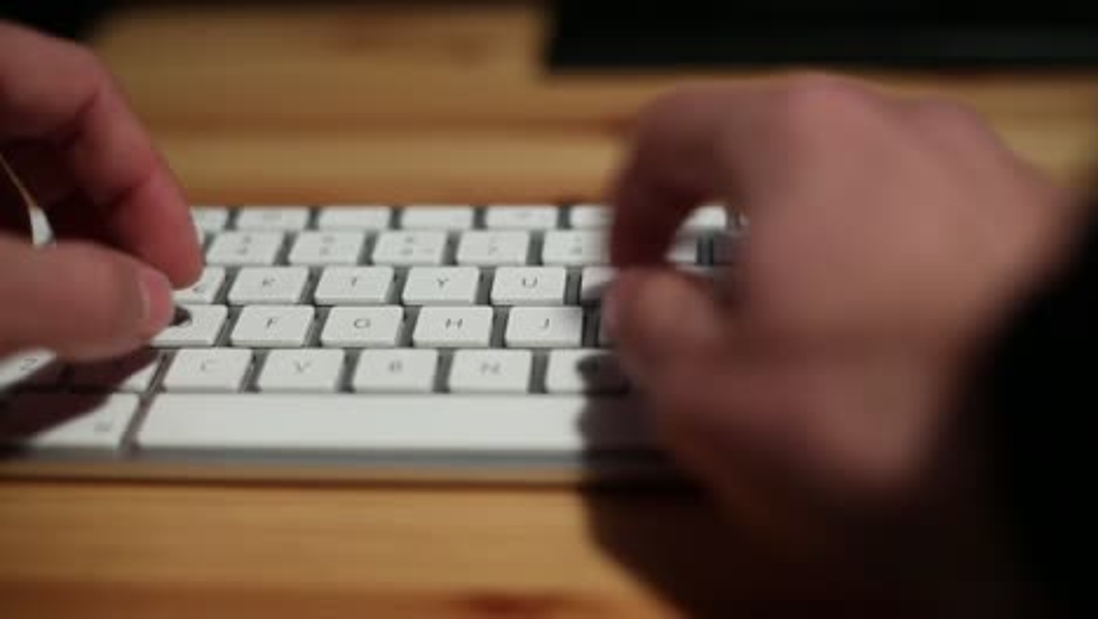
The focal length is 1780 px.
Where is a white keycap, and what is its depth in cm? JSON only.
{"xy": [390, 423], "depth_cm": 33.3}
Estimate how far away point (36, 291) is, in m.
0.319
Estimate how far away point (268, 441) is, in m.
0.333
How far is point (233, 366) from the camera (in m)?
0.348
